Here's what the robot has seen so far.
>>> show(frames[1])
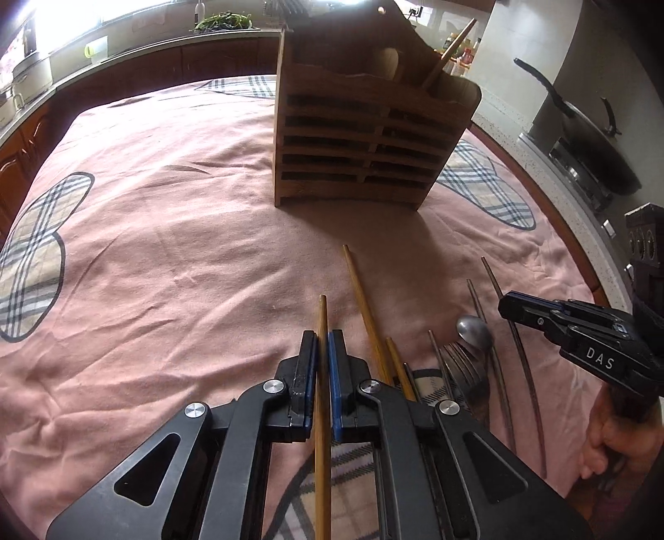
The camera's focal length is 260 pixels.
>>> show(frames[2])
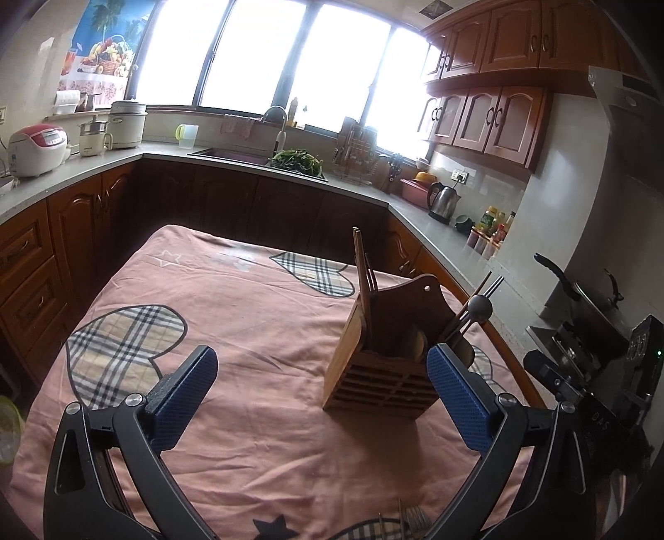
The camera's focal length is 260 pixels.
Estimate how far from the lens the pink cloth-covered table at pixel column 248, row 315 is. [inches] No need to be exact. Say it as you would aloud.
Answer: fifteen inches
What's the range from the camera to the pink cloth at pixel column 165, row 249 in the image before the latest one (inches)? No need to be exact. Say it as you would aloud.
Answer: six inches
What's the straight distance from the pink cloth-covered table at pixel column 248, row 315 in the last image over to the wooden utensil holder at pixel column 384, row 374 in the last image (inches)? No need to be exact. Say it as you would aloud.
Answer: nine inches
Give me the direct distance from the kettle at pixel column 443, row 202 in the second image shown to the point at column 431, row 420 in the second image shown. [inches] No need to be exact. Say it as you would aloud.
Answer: fifty-five inches
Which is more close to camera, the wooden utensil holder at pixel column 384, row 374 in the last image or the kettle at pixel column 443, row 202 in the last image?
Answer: the wooden utensil holder
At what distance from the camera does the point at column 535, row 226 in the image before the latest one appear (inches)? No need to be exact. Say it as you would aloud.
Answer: eleven inches
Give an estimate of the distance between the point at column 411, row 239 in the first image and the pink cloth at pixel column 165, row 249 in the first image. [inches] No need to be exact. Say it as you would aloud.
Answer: eight inches
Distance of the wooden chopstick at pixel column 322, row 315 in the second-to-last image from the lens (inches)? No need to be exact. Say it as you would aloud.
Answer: six inches
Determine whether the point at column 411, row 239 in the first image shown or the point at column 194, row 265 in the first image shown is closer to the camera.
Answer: the point at column 194, row 265 in the first image shown
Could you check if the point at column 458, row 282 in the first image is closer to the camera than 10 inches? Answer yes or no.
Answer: yes
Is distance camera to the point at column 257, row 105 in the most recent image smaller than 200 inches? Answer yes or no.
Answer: yes
